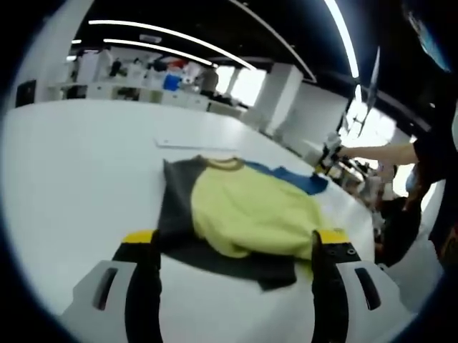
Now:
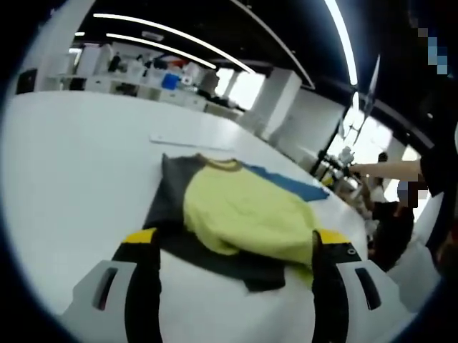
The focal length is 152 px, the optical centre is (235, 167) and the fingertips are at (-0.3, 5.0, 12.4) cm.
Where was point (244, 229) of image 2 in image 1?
[251, 229]
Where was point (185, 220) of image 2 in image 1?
[195, 226]
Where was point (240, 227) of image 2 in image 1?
[247, 228]
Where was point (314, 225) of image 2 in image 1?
[320, 222]
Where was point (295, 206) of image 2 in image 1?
[300, 204]
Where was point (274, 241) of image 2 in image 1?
[281, 240]
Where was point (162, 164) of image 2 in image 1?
[164, 169]
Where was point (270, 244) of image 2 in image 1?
[278, 243]
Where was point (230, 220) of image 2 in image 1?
[237, 221]
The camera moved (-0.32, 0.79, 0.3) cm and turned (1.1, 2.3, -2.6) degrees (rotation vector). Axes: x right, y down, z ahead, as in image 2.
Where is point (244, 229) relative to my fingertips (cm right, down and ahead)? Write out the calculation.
Same point in image 1: (251, 229)
Lens distortion: small
With the camera's turn undone = (251, 229) rotated by (-1.1, -2.3, 2.6) degrees = (242, 233)
Disparity in y = 233 − 229 = 4 px, too small to triangulate
Depth by eye ≈ 19.7 cm
Right of the camera ≈ 1.3 cm
Down from the camera ≈ 8.4 cm
From the fingertips = (right, down, depth) − fingertips = (1.3, 8.4, 19.7) − (-0.3, 5.0, 12.4) = (1.6, 3.4, 7.3) cm
Between the fingers? no
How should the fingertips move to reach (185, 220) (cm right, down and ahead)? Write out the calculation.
Same point in image 1: (195, 226)
Lens distortion: small
With the camera's turn undone = (195, 226) rotated by (-1.1, -2.3, 2.6) degrees = (185, 228)
Disparity in y = 228 − 220 = 8 px, too small to triangulate
Depth by eye ≈ 17.0 cm
Right of the camera ≈ -6.0 cm
Down from the camera ≈ 6.4 cm
From the fingertips = (right, down, depth) − fingertips = (-6.0, 6.4, 17.0) − (-0.3, 5.0, 12.4) = (-5.7, 1.4, 4.6) cm
Between the fingers? no
